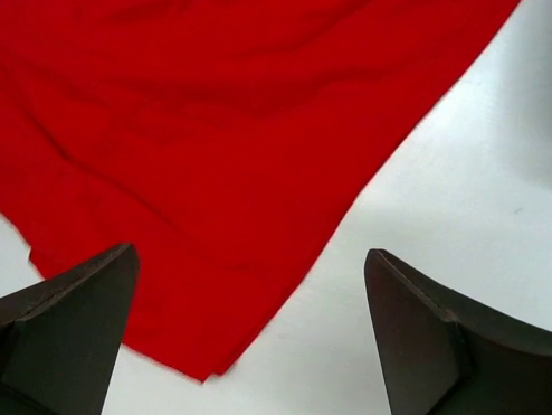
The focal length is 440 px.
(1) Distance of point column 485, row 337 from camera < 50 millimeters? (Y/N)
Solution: N.
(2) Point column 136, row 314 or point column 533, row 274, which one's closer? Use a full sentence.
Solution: When point column 533, row 274 and point column 136, row 314 are compared by distance to the camera, the closer is point column 533, row 274.
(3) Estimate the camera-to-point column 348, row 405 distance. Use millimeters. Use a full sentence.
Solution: The camera is separated from point column 348, row 405 by 364 millimeters.
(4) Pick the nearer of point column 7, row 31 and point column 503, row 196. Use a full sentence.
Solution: Weighing point column 7, row 31 against point column 503, row 196 for camera distance, the nearer is point column 503, row 196.
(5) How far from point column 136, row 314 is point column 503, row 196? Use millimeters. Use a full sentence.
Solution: The direct distance between point column 503, row 196 and point column 136, row 314 works out to 331 millimeters.
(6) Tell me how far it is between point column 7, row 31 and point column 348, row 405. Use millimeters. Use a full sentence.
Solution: Taking depth into account, point column 7, row 31 and point column 348, row 405 are 486 millimeters apart.
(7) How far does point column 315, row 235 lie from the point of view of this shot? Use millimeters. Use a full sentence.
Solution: Point column 315, row 235 is at a depth of 366 millimeters.
